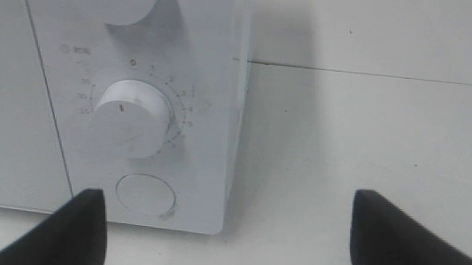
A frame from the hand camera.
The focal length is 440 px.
Prompt: If the hand sits mid-frame, which side of it, right or left, has less room to spare because of the round button at x=146, y=196?
Response: left

Prompt: Does a band rising from the image's bottom edge touch the timer knob before it touches the round button at x=146, y=196?
Response: no

Prompt: If this photo were flipped upside down, would the round button at x=146, y=196 appear above the timer knob?
Response: yes

